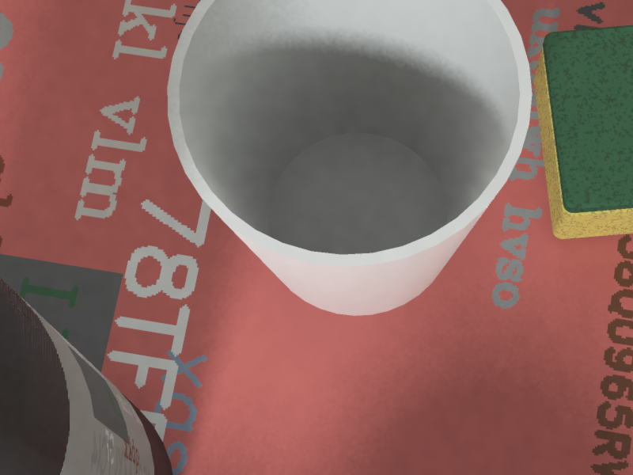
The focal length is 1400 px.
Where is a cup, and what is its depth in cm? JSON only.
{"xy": [350, 134], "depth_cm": 46.1}
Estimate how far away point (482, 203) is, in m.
0.340
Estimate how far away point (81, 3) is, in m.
0.484
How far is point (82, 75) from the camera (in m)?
0.476
